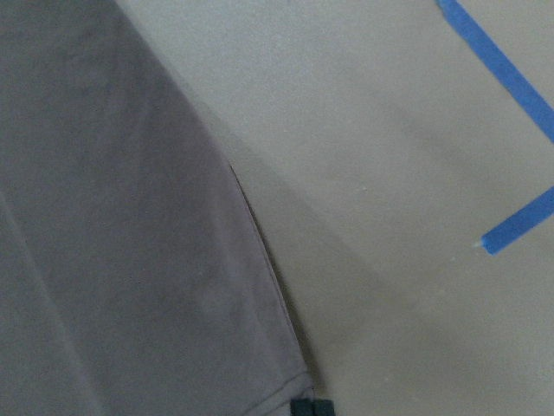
(1) does the spot at x=69, y=328 sit further than 30 cm away from the lens
Reply YES or NO.
Solution: NO
(2) what depth is the spot at x=411, y=15 at
No need to be exact.
Solution: 20 cm
(3) Find out if the spot at x=229, y=295 is farther than 11 cm from the camera
Reply YES or NO.
Solution: YES
(4) Is the spot at x=151, y=25 further away from the camera than the spot at x=525, y=379? Reply YES or NO.
Solution: YES
(5) Give the 3D distance separating the spot at x=229, y=295 and the spot at x=485, y=376. No need to be exact.
Solution: 13 cm
(6) Can you tell how far the spot at x=485, y=376 is from the camera? No need to be exact.
Solution: 18 cm
(7) Length of the straight line joining the spot at x=69, y=328 and the spot at x=411, y=15? No need to be exact.
Solution: 25 cm
(8) Given 50 cm, is the spot at x=335, y=103 nearer the camera than that? Reply YES or NO.
Solution: YES
